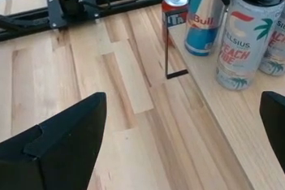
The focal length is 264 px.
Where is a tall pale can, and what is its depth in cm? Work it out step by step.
Position in the image: (244, 30)
Opposite edges: (225, 25), (268, 40)
Size in pixels = sqrt((268 - 225)**2 + (40 - 25)**2) = 46 px
True size ~ 5.0 cm
Depth = focal length * true size / size in pixels = 264 * 5.0 / 46 = 28.7 cm
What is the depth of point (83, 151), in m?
0.081
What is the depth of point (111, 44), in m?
0.641
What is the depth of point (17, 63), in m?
0.604
